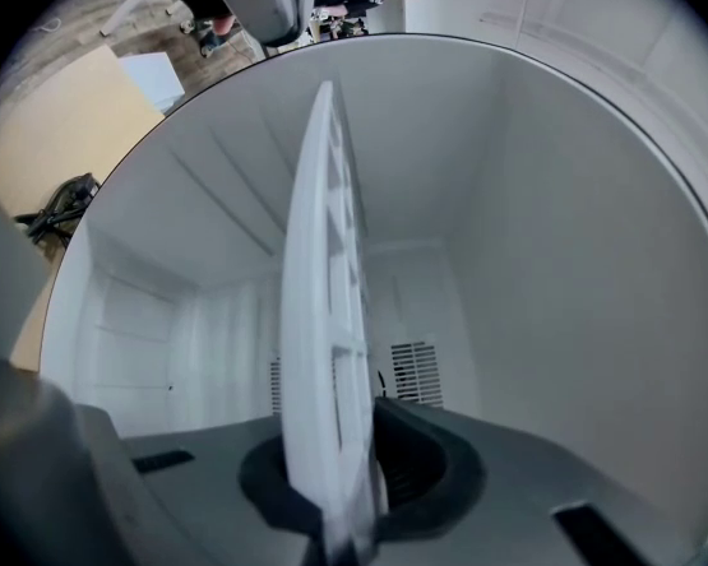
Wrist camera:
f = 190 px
> Which is nearer to the camera, would you say: the spot at (x=390, y=390) or the spot at (x=490, y=260)? Return JSON.
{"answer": "spot at (x=490, y=260)"}
> Let me know the depth of the spot at (x=228, y=384). Give it in mm. Return JSON.
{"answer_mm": 213}
> The spot at (x=501, y=379) and the spot at (x=540, y=233): which one is nearer to the camera? Return JSON.
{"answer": "spot at (x=540, y=233)"}
> From this vantage point, how far off is the spot at (x=387, y=369) in mm? Return JSON.
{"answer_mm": 189}
